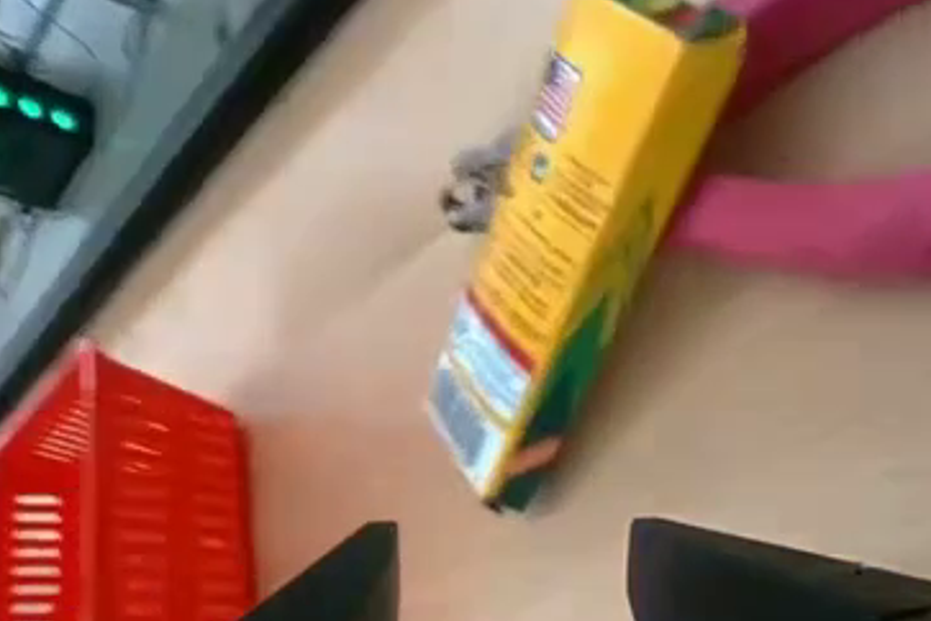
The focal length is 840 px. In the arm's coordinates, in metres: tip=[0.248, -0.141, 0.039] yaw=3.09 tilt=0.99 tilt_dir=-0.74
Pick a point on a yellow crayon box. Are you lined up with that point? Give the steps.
Yellow crayon box: pixel (645, 60)
Spot straight below the gripper: (758, 565)
Offset right in the image: about 0.003 m
Offset up in the image: about 0.085 m
Image right, in the arm's axes = (cos(yaw), sin(yaw)) = (cos(3.09), sin(3.09)) = (-0.999, 0.052)
Image up, in the arm's axes = (-sin(yaw), cos(yaw)) = (-0.052, -0.999)
Move = offset right * image right + offset up * image up = 0.003 * (-0.999, 0.052) + 0.085 * (-0.052, -0.999) = (-0.007, -0.085) m
Goal = tip + move = (0.248, -0.141) + (-0.007, -0.085) = (0.241, -0.226) m
Distance to move = sqrt((-0.007)^2 + (-0.085)^2) = 0.085 m
Lined up (within 0.02 m)? 0.085 >= 0.02, so no
